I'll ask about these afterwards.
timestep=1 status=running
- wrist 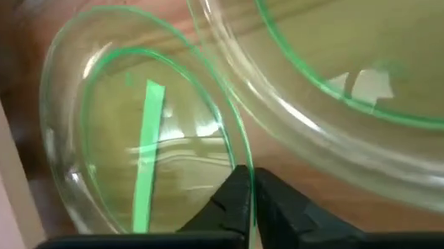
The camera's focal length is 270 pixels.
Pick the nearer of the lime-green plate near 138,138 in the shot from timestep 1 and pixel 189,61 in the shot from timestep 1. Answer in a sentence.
Of the lime-green plate near 138,138 in the shot from timestep 1 and pixel 189,61 in the shot from timestep 1, the camera is closer to pixel 189,61 in the shot from timestep 1.
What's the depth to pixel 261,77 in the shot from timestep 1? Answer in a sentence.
Seen from the camera, pixel 261,77 in the shot from timestep 1 lies at a depth of 9.6 cm.
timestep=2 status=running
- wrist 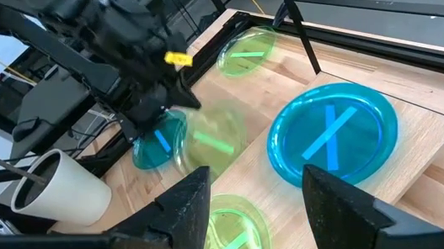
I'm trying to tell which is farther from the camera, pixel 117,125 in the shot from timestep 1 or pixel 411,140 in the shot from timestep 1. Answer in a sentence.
Between pixel 117,125 in the shot from timestep 1 and pixel 411,140 in the shot from timestep 1, the more distant from the lens is pixel 117,125 in the shot from timestep 1.
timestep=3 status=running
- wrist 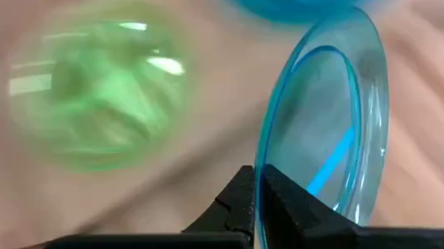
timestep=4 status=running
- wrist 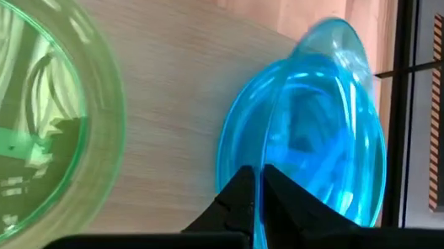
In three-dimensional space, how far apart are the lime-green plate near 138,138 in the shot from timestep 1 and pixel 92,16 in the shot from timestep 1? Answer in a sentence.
Between the lime-green plate near 138,138 in the shot from timestep 1 and pixel 92,16 in the shot from timestep 1, the distance is 6.7 cm.
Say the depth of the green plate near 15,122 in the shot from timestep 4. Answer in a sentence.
The camera depth at the green plate near 15,122 in the shot from timestep 4 is 12.9 cm.
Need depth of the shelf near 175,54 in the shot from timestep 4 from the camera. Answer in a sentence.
The distance between the lens and the shelf near 175,54 in the shot from timestep 4 is 16.6 cm.
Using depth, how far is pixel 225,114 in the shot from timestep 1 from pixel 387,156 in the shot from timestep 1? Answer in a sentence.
distance from pixel 225,114 in the shot from timestep 1 to pixel 387,156 in the shot from timestep 1 is roughly 5.8 cm
